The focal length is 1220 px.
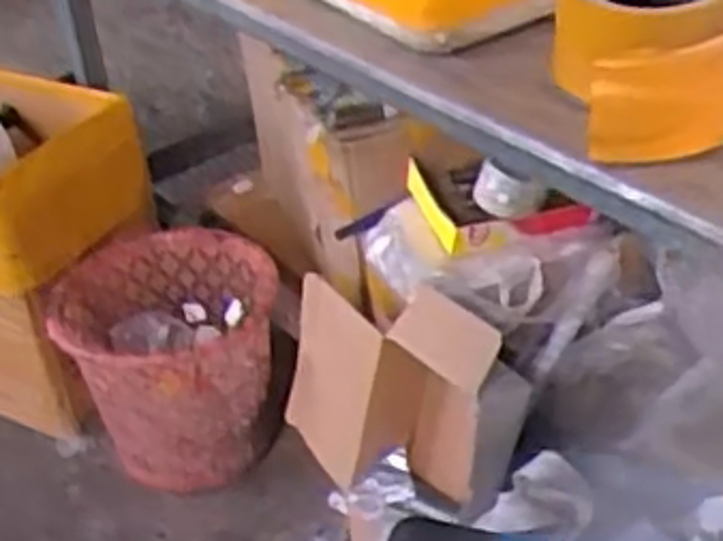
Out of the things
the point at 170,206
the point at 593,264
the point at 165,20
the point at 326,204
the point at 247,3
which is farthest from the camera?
the point at 165,20

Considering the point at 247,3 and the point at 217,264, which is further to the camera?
the point at 217,264

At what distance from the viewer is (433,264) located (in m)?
1.372

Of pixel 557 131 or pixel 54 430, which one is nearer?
pixel 557 131

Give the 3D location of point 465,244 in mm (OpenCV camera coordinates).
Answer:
(117, -29, 1374)

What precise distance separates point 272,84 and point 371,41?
828 millimetres

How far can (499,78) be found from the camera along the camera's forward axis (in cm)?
69.9

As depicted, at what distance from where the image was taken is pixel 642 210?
1.964 ft

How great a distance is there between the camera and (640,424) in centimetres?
126.8

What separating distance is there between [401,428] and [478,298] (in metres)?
0.166

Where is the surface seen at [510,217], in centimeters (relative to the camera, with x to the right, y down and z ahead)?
(17.0, -6.1, 139.9)

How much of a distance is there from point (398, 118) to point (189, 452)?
0.483m

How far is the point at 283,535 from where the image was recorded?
59.63 inches

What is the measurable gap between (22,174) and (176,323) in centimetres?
27.0

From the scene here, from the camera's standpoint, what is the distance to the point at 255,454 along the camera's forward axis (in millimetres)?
1619

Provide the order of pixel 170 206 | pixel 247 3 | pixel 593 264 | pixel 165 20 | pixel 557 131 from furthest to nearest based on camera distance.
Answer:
pixel 165 20
pixel 170 206
pixel 593 264
pixel 247 3
pixel 557 131

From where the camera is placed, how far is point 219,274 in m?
1.608

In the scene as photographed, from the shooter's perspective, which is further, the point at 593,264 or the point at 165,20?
the point at 165,20

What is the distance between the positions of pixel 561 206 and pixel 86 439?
0.725 m

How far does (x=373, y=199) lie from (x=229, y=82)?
128.7 centimetres

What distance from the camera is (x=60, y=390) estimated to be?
165.8 centimetres

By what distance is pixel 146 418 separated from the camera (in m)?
1.485

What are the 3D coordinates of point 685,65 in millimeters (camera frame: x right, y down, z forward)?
(150, -95, 569)
